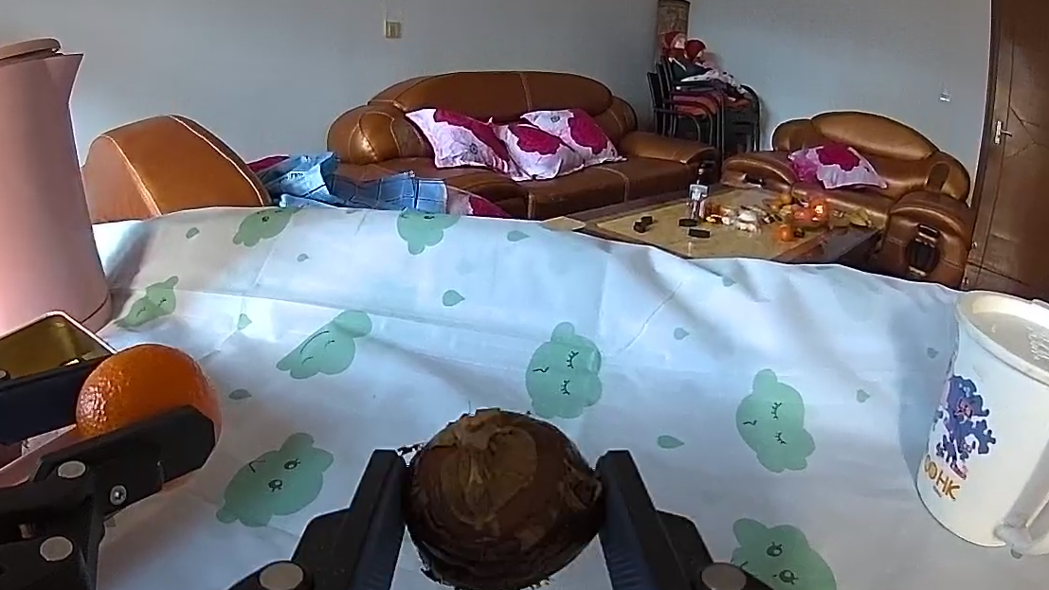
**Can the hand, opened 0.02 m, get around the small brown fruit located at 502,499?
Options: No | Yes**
No

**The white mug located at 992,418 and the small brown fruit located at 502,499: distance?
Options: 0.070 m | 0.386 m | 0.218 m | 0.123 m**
0.218 m

